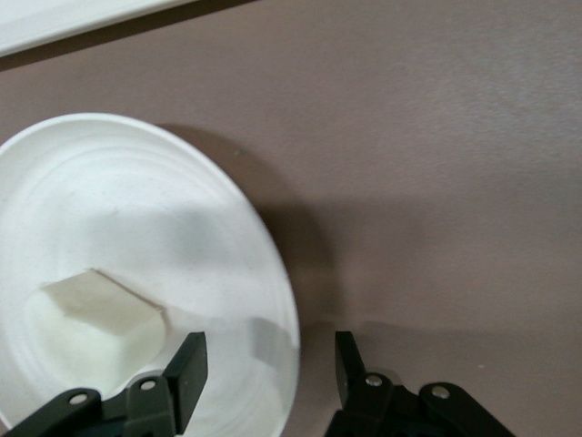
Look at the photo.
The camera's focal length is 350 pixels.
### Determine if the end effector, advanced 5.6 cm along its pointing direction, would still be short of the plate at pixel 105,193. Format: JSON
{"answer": false}

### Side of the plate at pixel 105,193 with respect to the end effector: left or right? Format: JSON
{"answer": "left"}

